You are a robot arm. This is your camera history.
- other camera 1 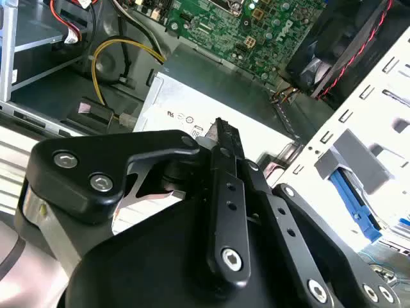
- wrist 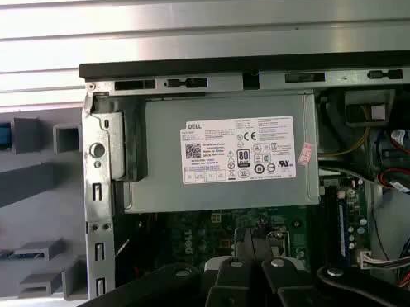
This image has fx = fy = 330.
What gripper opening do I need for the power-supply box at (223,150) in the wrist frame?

~3.0in.

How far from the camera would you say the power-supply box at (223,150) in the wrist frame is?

~8.8in.

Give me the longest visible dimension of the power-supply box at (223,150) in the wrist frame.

~4.5in.

